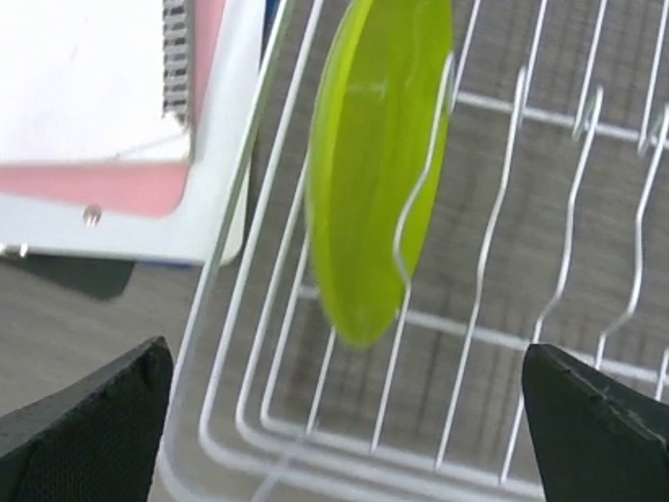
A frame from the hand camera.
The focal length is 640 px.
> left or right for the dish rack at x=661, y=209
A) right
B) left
A) right
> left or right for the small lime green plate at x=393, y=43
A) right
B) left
A) right
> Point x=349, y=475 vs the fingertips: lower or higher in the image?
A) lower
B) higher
A) lower
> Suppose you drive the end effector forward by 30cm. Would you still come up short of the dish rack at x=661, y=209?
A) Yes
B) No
B) No
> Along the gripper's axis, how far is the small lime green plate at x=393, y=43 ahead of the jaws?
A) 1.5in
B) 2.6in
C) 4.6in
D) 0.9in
C) 4.6in
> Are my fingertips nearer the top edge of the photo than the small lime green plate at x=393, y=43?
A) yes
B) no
B) no
